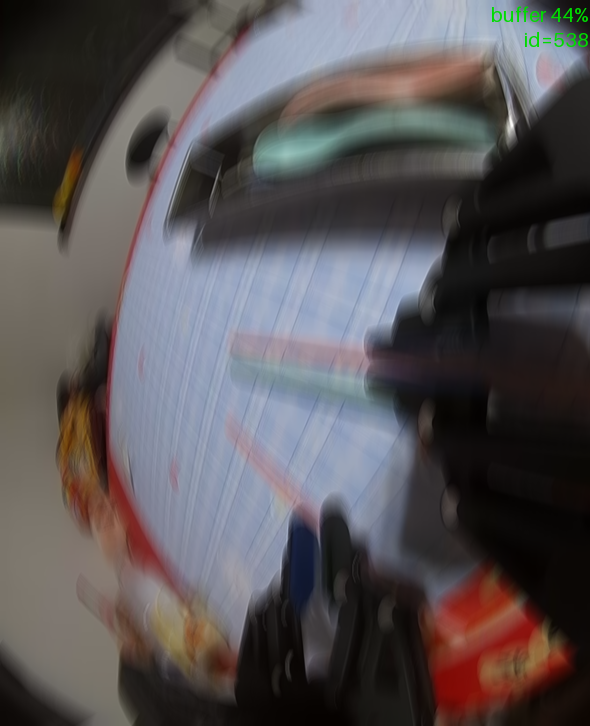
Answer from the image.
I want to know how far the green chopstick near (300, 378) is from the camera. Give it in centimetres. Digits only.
16.6
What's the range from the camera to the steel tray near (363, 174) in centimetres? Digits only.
9.4
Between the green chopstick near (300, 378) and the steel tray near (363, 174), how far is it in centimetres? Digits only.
11.6
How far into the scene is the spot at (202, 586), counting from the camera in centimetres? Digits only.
27.4
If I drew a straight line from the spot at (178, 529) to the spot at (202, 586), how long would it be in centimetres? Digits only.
9.2
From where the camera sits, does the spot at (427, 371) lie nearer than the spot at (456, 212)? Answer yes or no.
no
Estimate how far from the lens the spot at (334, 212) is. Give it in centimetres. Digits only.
15.0
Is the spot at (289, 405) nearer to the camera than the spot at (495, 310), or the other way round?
spot at (495, 310)
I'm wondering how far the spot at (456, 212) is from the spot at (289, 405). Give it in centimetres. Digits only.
14.0
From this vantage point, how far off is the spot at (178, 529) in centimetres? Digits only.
30.0
